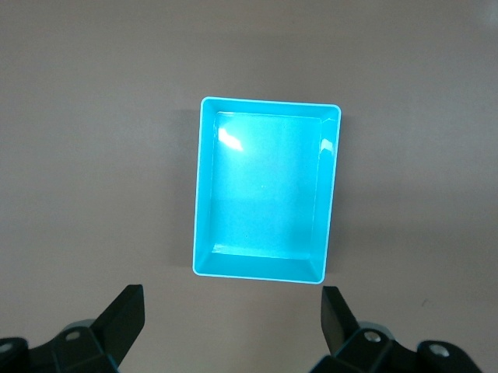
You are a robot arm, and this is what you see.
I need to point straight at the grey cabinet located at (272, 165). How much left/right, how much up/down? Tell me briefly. No grey cabinet in view, so I can't say.
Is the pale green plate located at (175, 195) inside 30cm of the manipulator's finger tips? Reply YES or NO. This photo doesn't show any pale green plate.
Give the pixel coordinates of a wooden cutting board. No wooden cutting board in view, so I can't say.
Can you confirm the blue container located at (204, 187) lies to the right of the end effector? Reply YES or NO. NO
